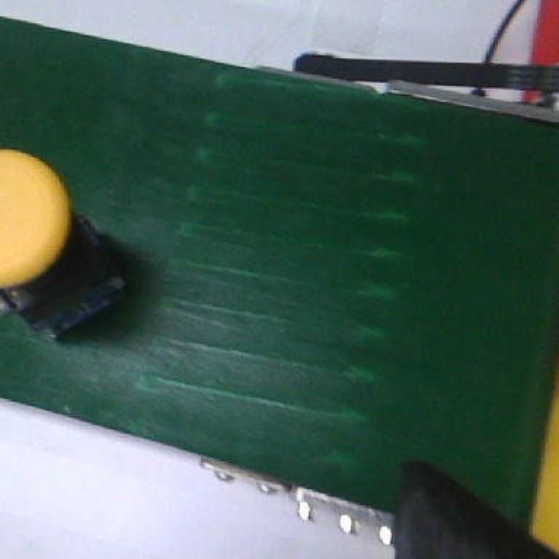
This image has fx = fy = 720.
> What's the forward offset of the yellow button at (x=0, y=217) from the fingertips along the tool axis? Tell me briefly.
The gripper's remaining advance to be level with the yellow button at (x=0, y=217) is 11.0 cm.
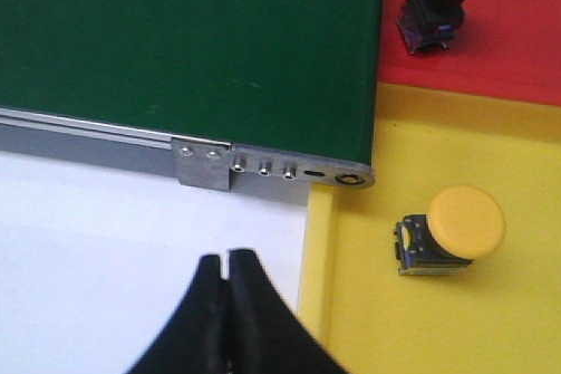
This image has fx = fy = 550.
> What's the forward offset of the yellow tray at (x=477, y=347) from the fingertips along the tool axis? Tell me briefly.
The gripper's remaining advance to be level with the yellow tray at (x=477, y=347) is 16.5 cm.
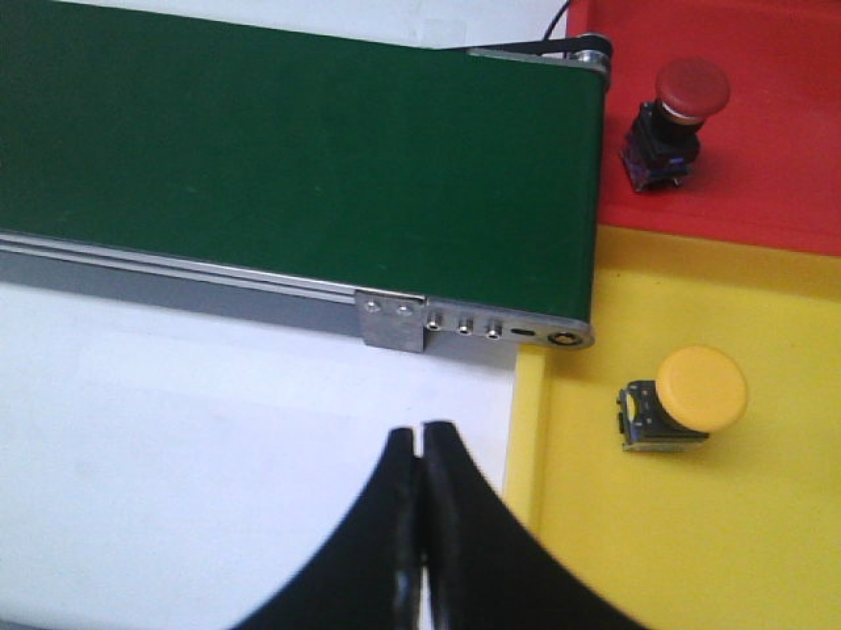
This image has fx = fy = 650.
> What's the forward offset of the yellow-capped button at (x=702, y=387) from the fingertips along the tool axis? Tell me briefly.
The gripper's remaining advance to be level with the yellow-capped button at (x=702, y=387) is 14.8 cm.
